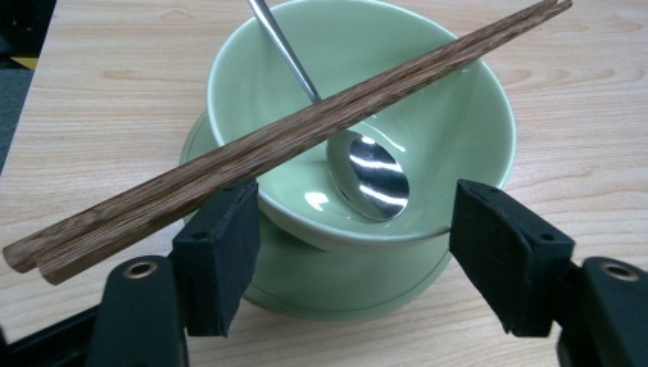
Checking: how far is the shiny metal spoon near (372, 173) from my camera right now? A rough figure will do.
Approx. 0.15 meters
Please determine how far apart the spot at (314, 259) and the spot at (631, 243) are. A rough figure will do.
Approx. 0.19 meters
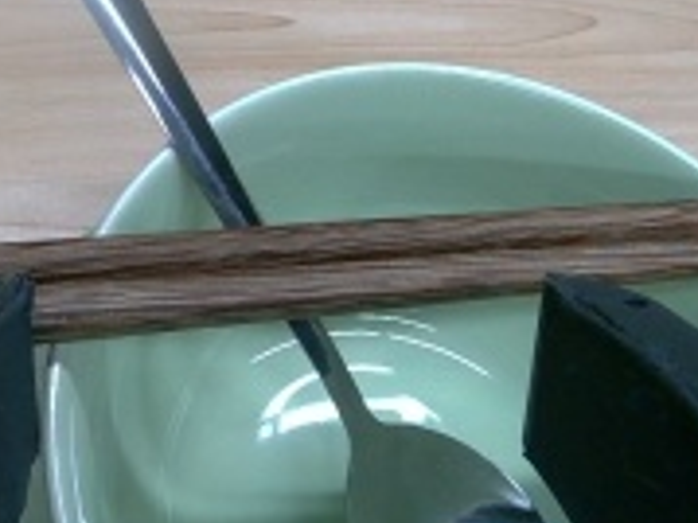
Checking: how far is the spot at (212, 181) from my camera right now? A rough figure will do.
Approx. 0.13 meters
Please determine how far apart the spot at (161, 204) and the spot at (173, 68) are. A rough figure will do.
Approx. 0.02 meters
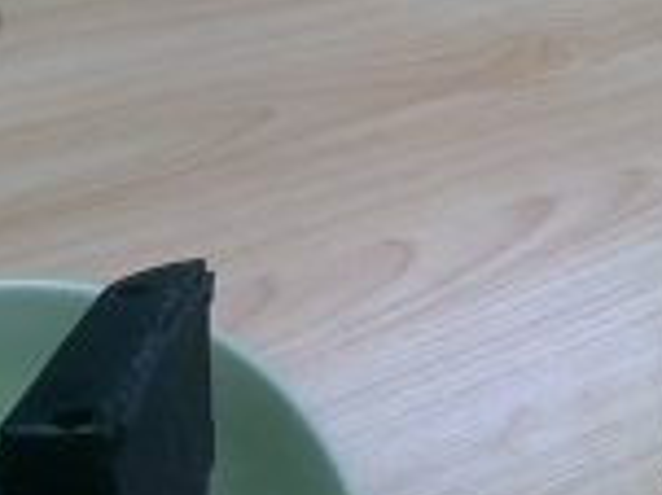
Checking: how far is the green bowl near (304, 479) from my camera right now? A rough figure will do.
Approx. 0.16 meters
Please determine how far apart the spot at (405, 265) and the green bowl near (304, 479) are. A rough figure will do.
Approx. 0.12 meters
